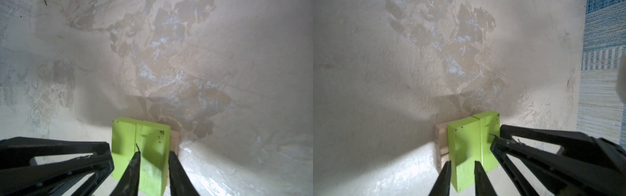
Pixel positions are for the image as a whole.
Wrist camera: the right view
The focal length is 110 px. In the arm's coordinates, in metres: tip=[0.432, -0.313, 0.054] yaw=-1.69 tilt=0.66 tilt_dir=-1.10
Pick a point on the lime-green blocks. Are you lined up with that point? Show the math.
Lime-green blocks: pixel (465, 144)
Where the gripper would land if lowered vertically: (458, 154)
Gap right in the picture: about 0.008 m
Gap up in the picture: about 0.007 m
Picture right, in the arm's axes = (cos(yaw), sin(yaw)) = (cos(-1.69), sin(-1.69)) = (-0.119, -0.993)
Picture up, in the arm's axes = (-sin(yaw), cos(yaw)) = (0.993, -0.119)
Move = gap right * picture right + gap up * picture up = 0.008 * (-0.119, -0.993) + 0.007 * (0.993, -0.119) = (0.006, -0.009) m
Target = tip + move = (0.432, -0.313) + (0.006, -0.009) = (0.438, -0.322) m
Length of the move = sqrt(0.006^2 + (-0.009)^2) = 0.011 m
Lined up (within 0.02 m)? 0.011 < 0.02, so yes
